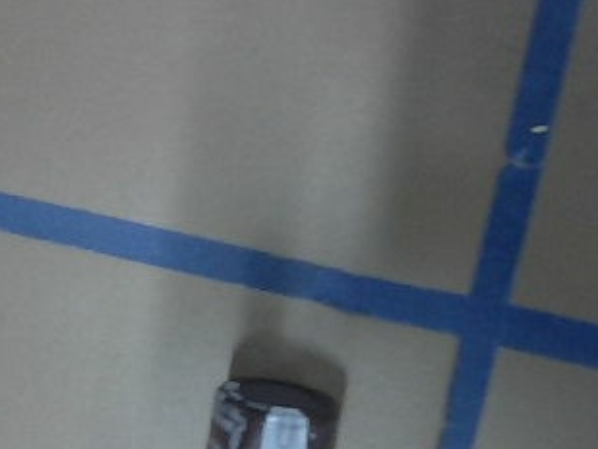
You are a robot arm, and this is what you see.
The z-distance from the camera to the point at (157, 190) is 0.231 metres.
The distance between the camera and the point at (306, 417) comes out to 0.211 metres.
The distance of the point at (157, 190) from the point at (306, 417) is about 0.069 metres.
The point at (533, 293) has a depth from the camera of 0.218 metres.
